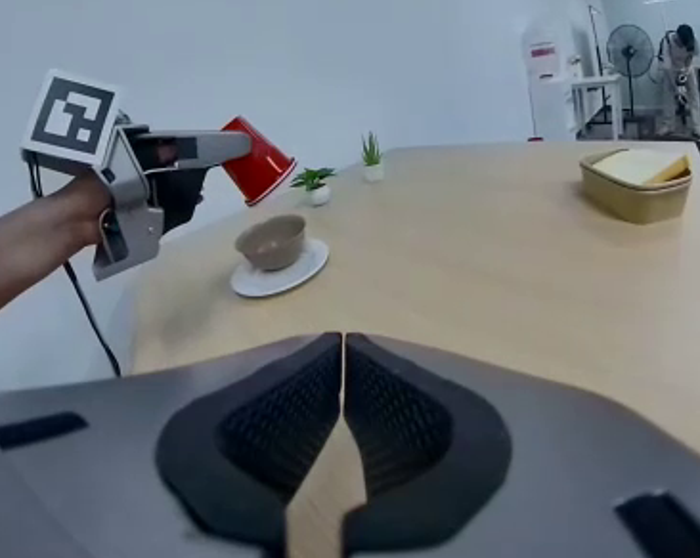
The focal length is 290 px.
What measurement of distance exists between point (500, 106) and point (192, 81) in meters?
1.90

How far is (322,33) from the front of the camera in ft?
2.64

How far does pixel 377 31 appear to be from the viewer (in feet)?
3.03

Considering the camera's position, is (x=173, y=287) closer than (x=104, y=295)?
Yes

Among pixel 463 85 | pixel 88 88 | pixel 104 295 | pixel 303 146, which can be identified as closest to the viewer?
pixel 88 88

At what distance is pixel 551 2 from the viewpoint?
1.81 m

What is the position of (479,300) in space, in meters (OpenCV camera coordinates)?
(0.127, 0.026, 0.280)

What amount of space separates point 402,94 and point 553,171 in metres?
0.90

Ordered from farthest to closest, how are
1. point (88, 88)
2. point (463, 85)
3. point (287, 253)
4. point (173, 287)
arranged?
point (463, 85) → point (173, 287) → point (287, 253) → point (88, 88)

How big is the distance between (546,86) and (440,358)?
2.77 meters

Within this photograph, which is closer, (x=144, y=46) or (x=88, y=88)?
(x=88, y=88)

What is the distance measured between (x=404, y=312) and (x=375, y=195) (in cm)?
40.7

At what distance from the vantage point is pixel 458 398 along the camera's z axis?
75mm

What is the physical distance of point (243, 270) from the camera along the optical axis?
45.5cm

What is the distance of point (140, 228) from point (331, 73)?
995mm

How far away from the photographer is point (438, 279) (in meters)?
0.33

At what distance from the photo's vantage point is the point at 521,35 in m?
1.59

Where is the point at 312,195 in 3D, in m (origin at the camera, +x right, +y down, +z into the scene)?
(-0.090, -0.195, 0.659)

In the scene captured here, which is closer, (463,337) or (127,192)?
(127,192)

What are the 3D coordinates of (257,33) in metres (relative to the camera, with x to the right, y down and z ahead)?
(-0.314, -0.780, 0.687)

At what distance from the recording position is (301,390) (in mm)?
95

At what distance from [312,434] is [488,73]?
211.4 centimetres

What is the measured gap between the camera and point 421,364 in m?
0.09
